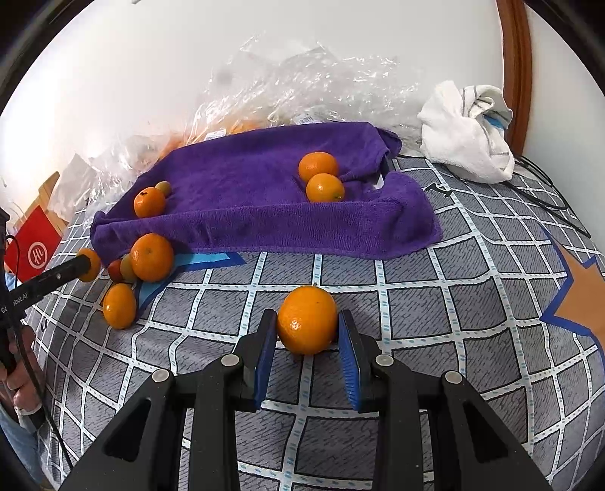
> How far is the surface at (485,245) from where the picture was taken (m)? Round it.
I'd estimate 0.14 m.
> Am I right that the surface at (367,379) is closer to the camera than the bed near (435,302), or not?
Yes
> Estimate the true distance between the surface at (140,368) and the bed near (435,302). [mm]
Looks like 201 mm.
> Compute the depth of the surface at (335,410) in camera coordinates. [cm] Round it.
Roughly 9 cm from the viewpoint.
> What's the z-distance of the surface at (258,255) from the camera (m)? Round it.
The depth is 0.18 m.
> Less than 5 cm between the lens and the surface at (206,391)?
No
